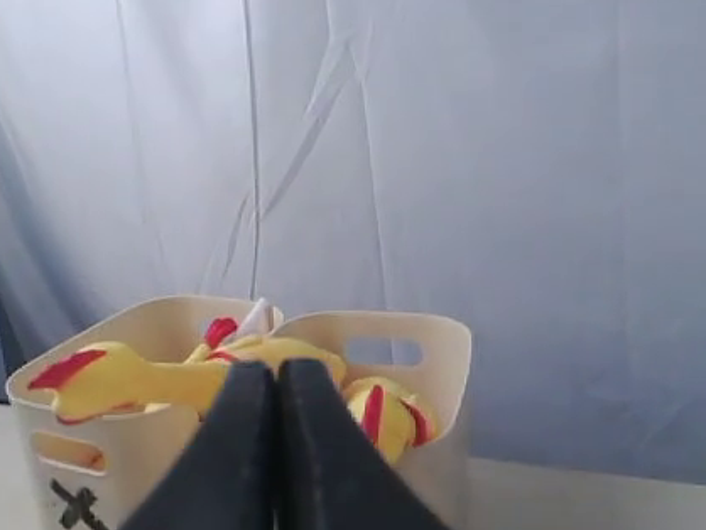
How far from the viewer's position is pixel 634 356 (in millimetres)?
889

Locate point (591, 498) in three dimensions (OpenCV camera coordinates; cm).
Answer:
(20.3, 19.9, 76.2)

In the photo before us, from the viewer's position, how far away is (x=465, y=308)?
0.943m

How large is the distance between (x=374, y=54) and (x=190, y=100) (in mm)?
257

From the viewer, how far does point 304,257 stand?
3.340 feet

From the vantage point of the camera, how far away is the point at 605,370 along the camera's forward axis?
904 mm

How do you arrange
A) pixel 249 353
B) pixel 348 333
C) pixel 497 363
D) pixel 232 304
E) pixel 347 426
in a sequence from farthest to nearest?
pixel 497 363
pixel 232 304
pixel 348 333
pixel 249 353
pixel 347 426

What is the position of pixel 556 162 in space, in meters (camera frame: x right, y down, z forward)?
(0.202, -0.103, 0.851)

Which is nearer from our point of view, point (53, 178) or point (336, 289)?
point (336, 289)

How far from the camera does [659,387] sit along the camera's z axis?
35.02 inches

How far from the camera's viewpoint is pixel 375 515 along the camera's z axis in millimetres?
80

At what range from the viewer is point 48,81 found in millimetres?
1108

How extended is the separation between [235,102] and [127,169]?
20.8cm

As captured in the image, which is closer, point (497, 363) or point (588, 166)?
point (588, 166)

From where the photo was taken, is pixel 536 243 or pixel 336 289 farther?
pixel 336 289

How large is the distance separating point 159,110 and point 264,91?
16.1 centimetres

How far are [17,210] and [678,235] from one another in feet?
3.001

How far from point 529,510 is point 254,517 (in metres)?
0.712

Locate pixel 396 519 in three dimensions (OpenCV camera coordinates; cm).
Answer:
(0.4, 2.3, 7.9)

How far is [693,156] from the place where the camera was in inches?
31.53

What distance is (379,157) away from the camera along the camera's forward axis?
0.933 meters

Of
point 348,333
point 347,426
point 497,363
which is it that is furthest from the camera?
point 497,363

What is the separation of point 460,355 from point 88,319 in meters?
0.692
